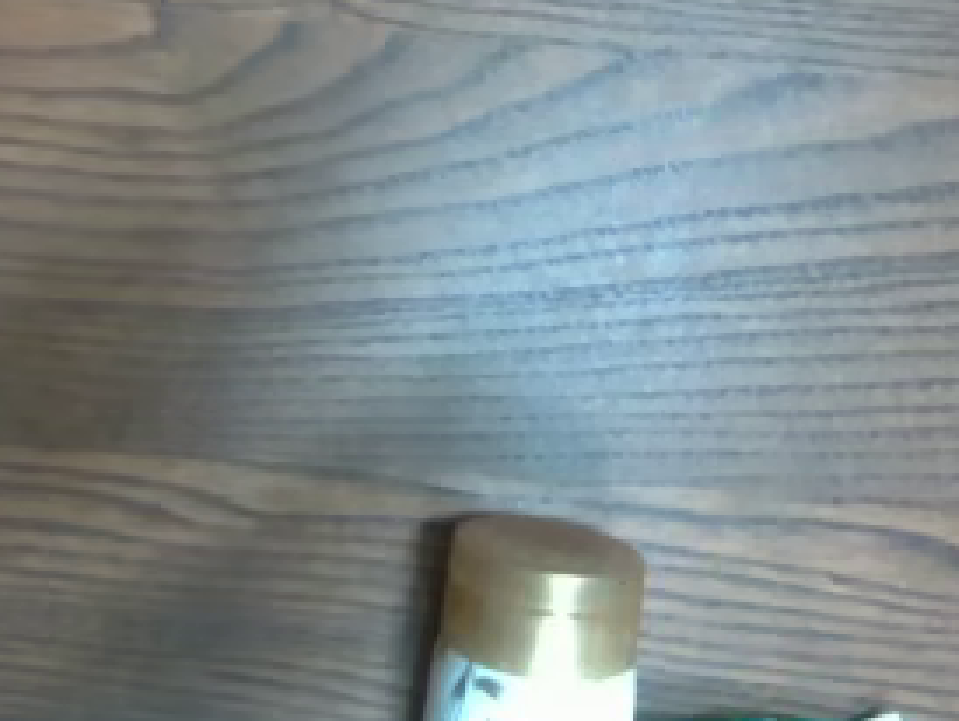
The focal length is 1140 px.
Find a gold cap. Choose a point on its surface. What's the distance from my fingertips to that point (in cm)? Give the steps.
Where the fingertips would meet: at (378, 661), depth: about 9.5 cm
Gold cap: at (544, 582), depth: about 26.0 cm
Ahead = object depth - fingertip depth = 26.0 - 9.5 = 16.5 cm
Right of the fingertips: about 3.6 cm
Down from the fingertips: about 4.0 cm
Straight-line distance = sqrt(ahead^2 + right^2 + down^2) = sqrt(16.5^2 + 3.6^2 + 4.0^2) = 17.4 cm
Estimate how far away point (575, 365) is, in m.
0.309
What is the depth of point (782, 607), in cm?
30.8
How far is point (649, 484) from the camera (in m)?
0.308
